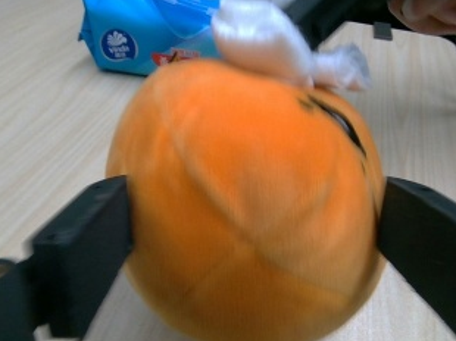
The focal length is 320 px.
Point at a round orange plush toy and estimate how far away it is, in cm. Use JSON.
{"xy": [244, 155], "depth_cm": 7.9}
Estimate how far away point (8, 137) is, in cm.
24.3
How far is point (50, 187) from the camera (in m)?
0.211
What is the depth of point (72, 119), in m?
0.260
